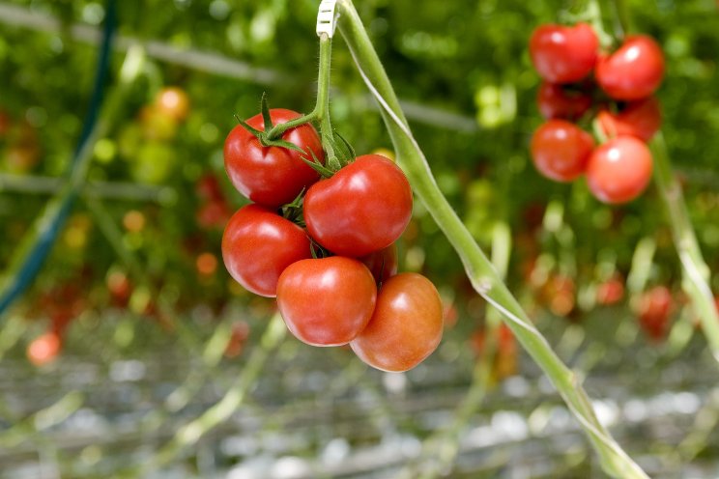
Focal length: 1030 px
Query: Find the distance between the green stem at x=320, y=94 and the camera.
Result: Around 57.9 centimetres.
Query: distance from camera to the spot at x=537, y=346?
Result: Around 67.4 centimetres.
Query: Estimate the distance that separates the green stem at x=320, y=94 and the green calyx at x=273, y=129.
Result: ~5.4 centimetres
Query: Quick one: depth of the tomato cluster at x=327, y=244?
Result: Depth: 63.8 centimetres.
Query: What's the as-the-crow-flies distance from the spot at x=328, y=199 to the tomato cluster at x=327, y=244?
Result: Estimated: 3.6 centimetres.
